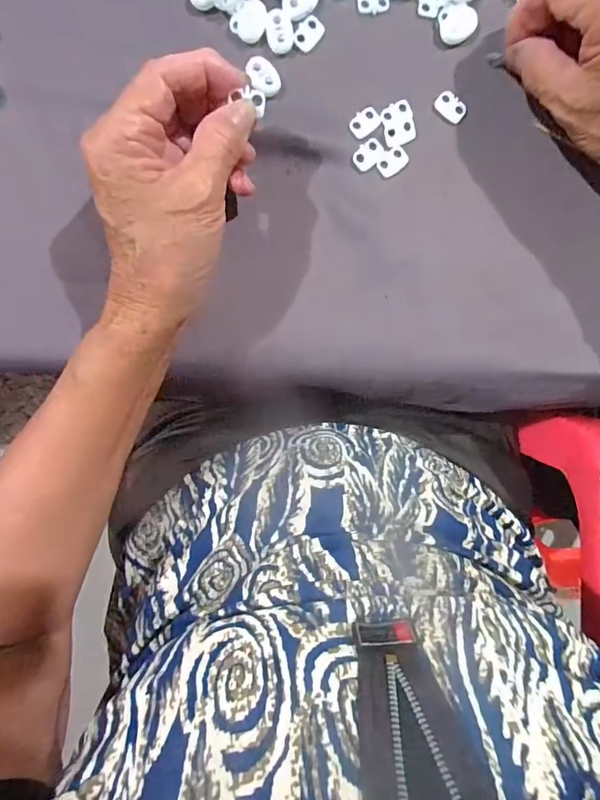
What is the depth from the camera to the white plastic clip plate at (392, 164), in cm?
26.8
